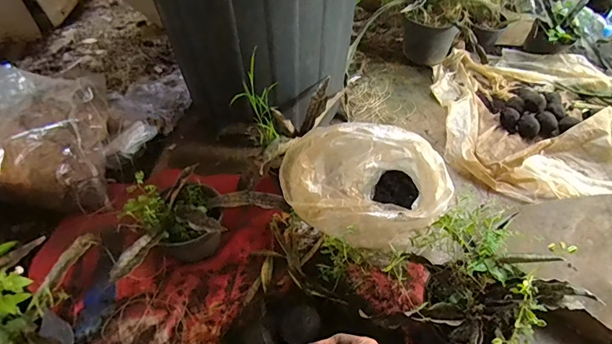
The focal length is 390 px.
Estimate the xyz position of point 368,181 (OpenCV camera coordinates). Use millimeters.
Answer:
(127, 19, 764)

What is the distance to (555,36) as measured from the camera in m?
1.148

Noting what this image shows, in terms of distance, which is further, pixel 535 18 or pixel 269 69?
pixel 535 18

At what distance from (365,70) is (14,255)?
0.954m

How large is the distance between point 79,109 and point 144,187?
30.7cm

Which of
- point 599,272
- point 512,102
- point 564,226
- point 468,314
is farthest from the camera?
point 512,102

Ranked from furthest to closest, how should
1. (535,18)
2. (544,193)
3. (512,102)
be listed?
(535,18) > (512,102) > (544,193)

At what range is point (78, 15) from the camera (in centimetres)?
144.3

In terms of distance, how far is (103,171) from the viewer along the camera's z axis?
0.915 metres

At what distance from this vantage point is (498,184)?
87.4 cm

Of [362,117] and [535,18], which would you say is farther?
[535,18]

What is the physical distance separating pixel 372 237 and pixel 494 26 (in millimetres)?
953

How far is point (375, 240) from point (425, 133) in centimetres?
47.5

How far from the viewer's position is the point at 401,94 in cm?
111.7

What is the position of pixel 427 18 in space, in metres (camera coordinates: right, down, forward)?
(0.354, -0.443, 1.102)

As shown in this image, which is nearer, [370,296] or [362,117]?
[370,296]

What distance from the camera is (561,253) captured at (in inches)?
18.92

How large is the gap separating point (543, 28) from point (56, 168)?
4.405 feet

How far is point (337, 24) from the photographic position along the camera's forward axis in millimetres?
800

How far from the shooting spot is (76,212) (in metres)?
0.833

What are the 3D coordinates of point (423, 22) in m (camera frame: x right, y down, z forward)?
(0.343, -0.432, 1.101)

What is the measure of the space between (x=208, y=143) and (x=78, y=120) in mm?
260

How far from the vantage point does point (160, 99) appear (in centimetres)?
107.0
